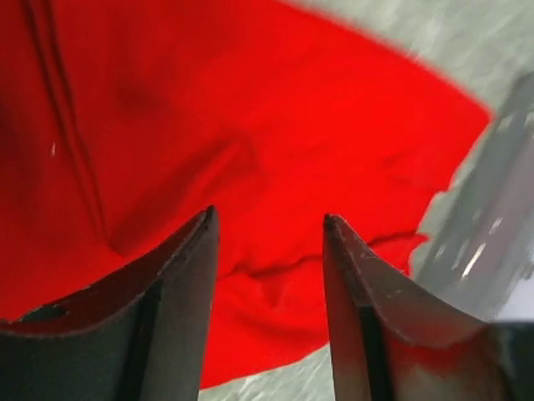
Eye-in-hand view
### how far r the fingers from the red cloth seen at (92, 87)
About 0.073 m

